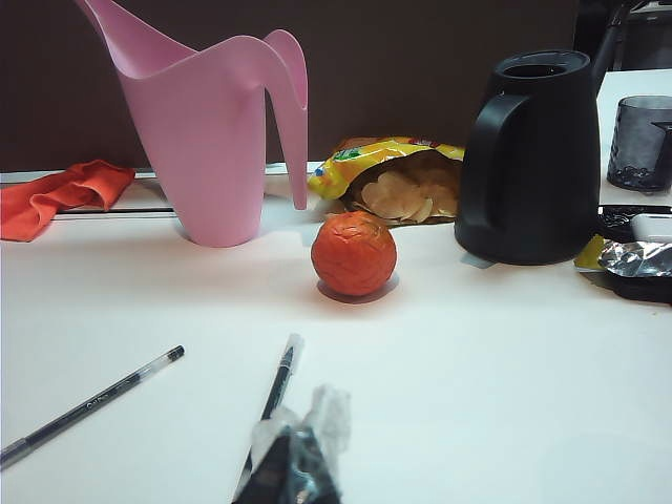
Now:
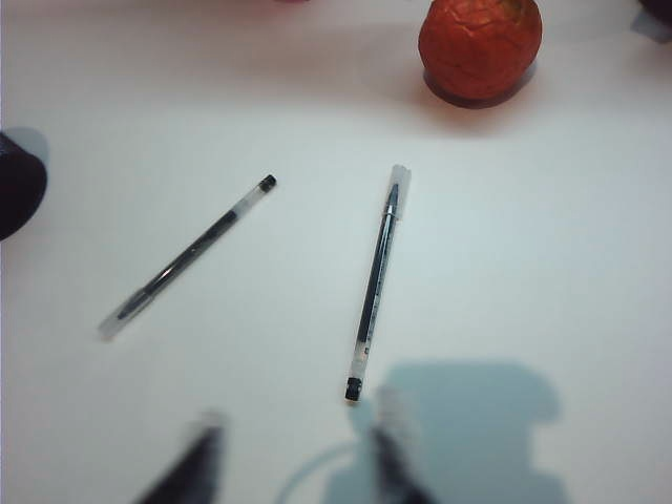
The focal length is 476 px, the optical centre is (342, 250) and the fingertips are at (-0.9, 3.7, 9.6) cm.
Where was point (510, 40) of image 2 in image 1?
[373, 246]
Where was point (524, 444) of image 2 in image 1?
out of view
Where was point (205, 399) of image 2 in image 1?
out of view
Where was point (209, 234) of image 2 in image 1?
[109, 392]
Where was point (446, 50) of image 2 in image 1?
[330, 253]
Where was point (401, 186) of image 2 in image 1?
[296, 348]
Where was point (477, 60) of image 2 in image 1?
[351, 258]
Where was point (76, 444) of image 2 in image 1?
out of view
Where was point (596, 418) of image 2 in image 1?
out of view
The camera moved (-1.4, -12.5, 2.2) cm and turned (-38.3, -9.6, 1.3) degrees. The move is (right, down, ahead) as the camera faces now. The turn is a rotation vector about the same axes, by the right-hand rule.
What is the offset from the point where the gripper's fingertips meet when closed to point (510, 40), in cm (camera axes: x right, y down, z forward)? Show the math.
Same point in image 1: (373, 246)
Lens distortion: small
Without the rotation = (373, 246) rotated by (38.3, 9.6, -1.3) degrees = (475, -142)
Parallax in y = -142 - 40 = -182 px
Pixels from centre = -142 - 250 = -392 px
Depth = (focal length * move down - pixels from centre * move ahead) / parallax = (476 * (-12.5) - (-392) * 2.2) / (-182) = (-5950 - (-862.4)) / (-182) = -5087.6 / (-182) = 28.0 cm
Right of the camera = (x - centre x) * depth / focal length = (510 - 342) * 28.0 / 476 = 9.9 cm
Down from the camera = (y - centre y) * depth / focal length = (40 - 250) * 28.0 / 476 = -12.4 cm
Offset = (right, down, depth) - fingertips = (9.9, -12.4, 28.0) - (-0.9, 3.7, 9.6) = (10.8, -16.1, 18.4) cm
Is that point where the fingertips would close? no
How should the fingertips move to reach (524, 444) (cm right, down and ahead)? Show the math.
Same point in image 1: out of view, so can't triangulate
Depth by eye ≈ 23.6 cm
Right of the camera = (x - centre x) * depth / focal length = (524 - 342) * 23.6 / 476 = 9.0 cm
Down from the camera = (y - centre y) * depth / focal length = (444 - 250) * 23.6 / 476 = 9.6 cm
Offset = (right, down, depth) - fingertips = (9.0, 9.6, 23.6) - (-0.9, 3.7, 9.6) = (9.9, 5.9, 14.0) cm
Is that point where the fingertips would close? no
